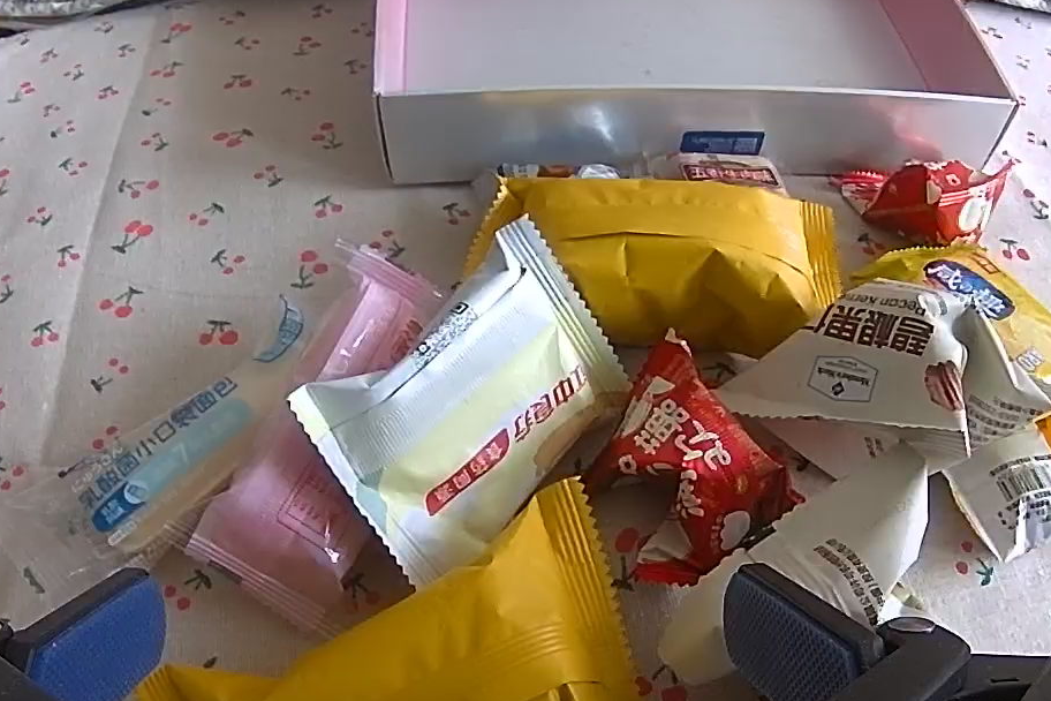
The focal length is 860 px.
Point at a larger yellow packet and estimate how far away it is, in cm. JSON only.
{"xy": [677, 263], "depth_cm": 23.1}
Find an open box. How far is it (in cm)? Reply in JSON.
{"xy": [677, 32], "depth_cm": 36.0}
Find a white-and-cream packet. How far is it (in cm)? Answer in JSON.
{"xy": [469, 413], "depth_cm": 21.7}
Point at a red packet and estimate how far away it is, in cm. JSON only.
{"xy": [688, 459], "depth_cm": 19.8}
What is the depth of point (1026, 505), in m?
0.205
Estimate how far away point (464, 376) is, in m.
0.215
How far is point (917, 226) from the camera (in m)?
0.272
